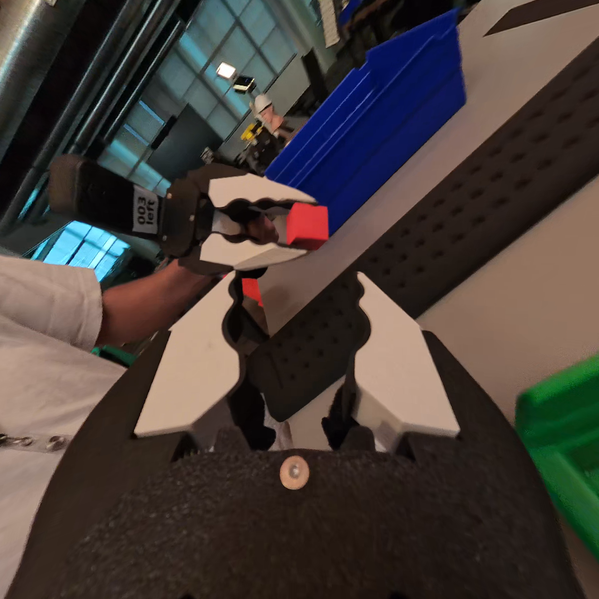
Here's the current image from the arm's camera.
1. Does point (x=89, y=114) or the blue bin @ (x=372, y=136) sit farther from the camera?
point (x=89, y=114)
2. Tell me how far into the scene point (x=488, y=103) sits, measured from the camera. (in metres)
about 0.324 m
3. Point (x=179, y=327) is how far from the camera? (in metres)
about 0.093 m
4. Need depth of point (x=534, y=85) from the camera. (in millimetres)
about 287 mm
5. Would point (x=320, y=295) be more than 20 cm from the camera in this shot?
yep
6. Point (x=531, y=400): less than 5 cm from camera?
nope
